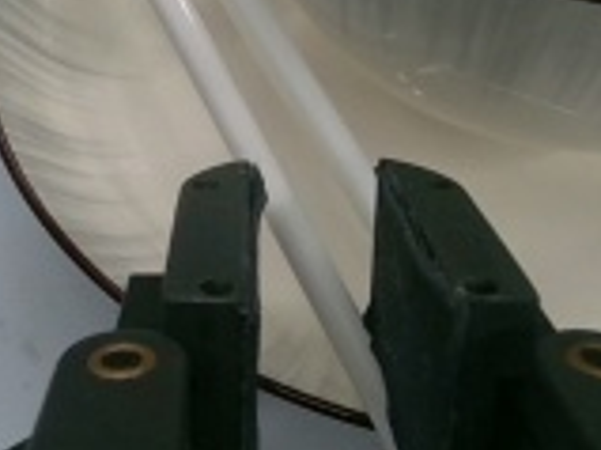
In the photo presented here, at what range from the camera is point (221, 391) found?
0.073 meters

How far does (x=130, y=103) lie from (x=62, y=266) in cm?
3.3

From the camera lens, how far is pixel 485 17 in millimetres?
98

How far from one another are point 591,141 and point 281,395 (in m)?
0.060

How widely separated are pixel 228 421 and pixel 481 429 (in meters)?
0.022

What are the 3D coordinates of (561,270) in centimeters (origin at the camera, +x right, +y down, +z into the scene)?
(4.5, 0.8, 14.8)

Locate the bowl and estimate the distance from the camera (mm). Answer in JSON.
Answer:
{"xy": [565, 17], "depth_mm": 94}

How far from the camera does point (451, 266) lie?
7.5cm

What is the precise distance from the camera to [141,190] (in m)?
0.142

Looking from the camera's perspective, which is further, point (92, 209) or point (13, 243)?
point (13, 243)

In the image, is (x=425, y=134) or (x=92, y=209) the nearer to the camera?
(x=92, y=209)

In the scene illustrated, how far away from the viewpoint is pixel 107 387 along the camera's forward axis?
0.209ft

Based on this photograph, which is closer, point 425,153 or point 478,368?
point 478,368

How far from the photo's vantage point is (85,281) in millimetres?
148

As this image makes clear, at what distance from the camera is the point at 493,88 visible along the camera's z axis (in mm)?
111

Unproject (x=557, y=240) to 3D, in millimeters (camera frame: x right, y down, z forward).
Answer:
(46, 3, 151)

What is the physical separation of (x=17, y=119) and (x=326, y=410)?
0.071 metres

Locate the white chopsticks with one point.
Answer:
(213, 77)

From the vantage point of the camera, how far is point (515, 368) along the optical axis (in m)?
0.073
